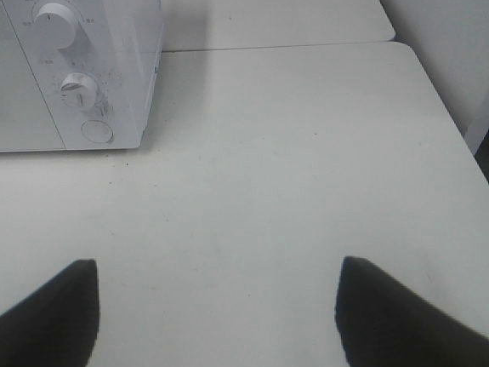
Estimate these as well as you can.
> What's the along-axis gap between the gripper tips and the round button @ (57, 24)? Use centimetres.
Around 31.4 centimetres to go.
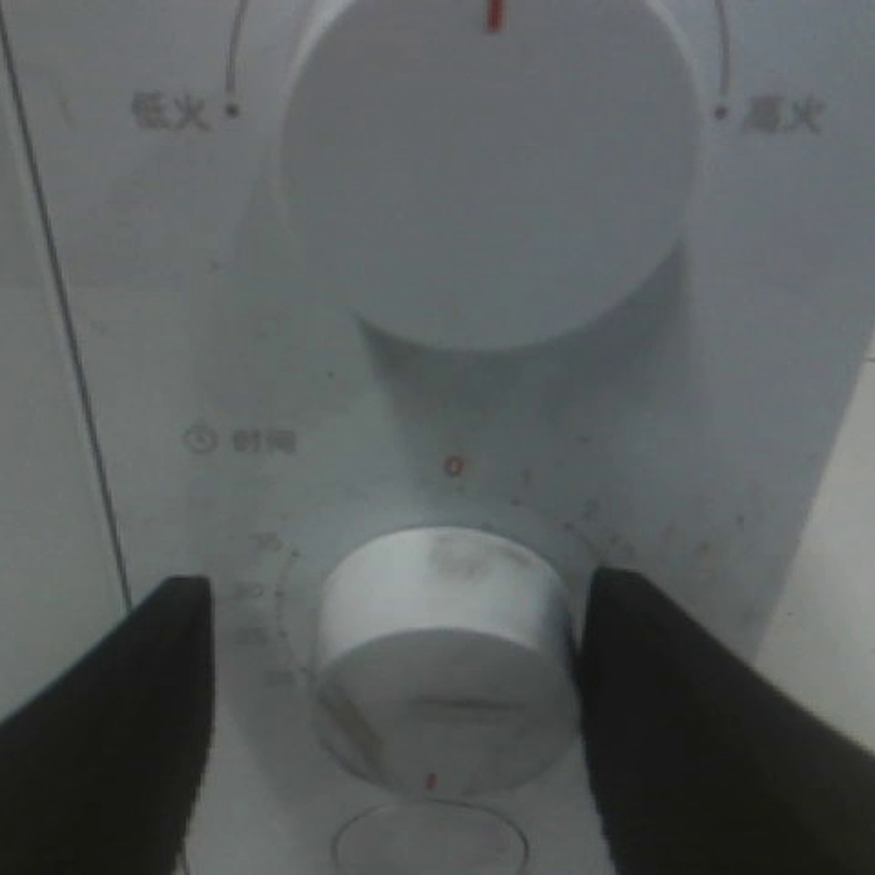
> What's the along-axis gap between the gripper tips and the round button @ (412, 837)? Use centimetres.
Around 2.6 centimetres to go.
